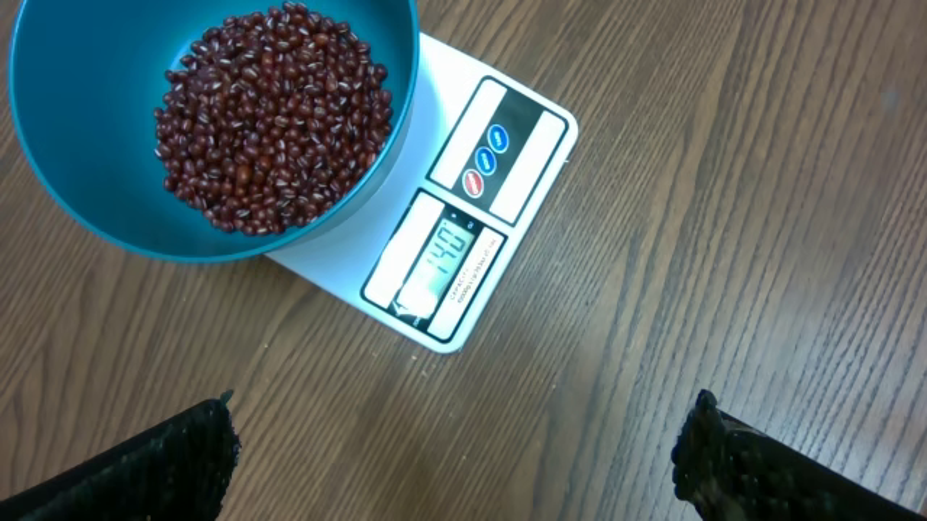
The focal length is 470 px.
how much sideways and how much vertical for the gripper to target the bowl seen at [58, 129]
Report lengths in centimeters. left by 17.1 and up by 3.6
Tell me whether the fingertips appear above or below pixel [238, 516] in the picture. above
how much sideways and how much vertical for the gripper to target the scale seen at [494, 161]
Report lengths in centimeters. right by 1.6 and up by 0.8
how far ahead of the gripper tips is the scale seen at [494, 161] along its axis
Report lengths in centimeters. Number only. 18.5
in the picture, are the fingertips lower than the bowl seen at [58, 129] yes
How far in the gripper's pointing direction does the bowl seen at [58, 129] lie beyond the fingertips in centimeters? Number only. 12.9
